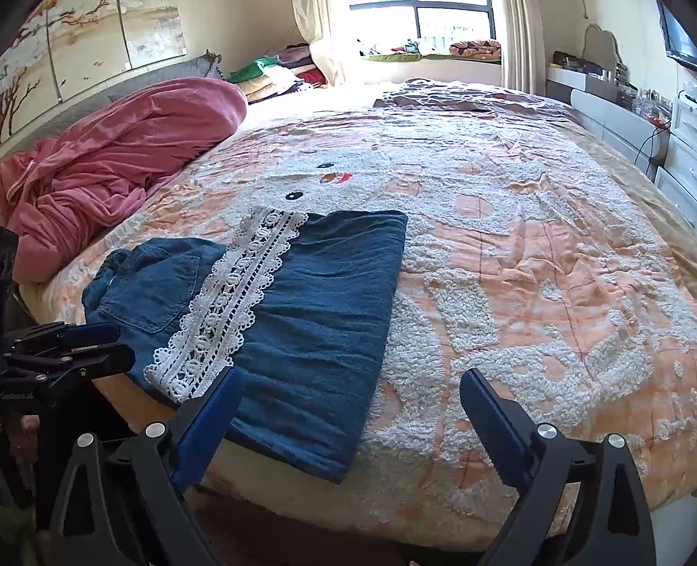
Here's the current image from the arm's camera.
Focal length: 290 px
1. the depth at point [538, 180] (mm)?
Depth: 320 mm.
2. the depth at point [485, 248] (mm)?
Depth: 247 mm.
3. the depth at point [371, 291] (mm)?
Depth: 196 mm.
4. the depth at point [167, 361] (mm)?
Depth: 170 mm.
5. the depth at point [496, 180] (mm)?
Depth: 343 mm.
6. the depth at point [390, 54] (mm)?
Depth: 2127 mm.
